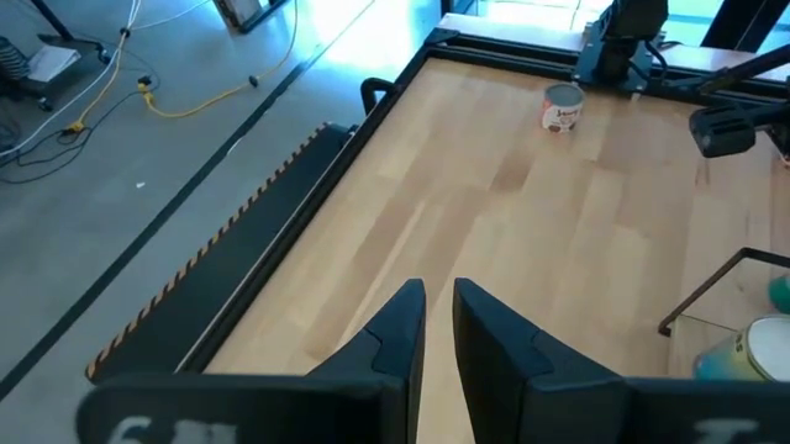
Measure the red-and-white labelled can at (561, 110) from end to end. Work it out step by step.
Actual size ≈ 8.2 cm
Edge pixels: (557, 132), (566, 84)
Size in pixels = √((566 - 557)² + (132 - 84)²) = 49 px
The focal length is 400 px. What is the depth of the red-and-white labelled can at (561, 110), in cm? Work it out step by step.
Distance from the camera = focal length · actual size / size in pixels = 400 · 8.2 / 49 = 66.9 cm
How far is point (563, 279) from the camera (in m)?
0.541
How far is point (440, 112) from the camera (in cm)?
76.5
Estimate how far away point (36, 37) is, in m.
2.883
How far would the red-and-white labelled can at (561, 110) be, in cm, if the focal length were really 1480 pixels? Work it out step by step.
Distance from the camera = focal length · actual size / size in pixels = 1480 · 8.2 / 49 = 247.7 cm
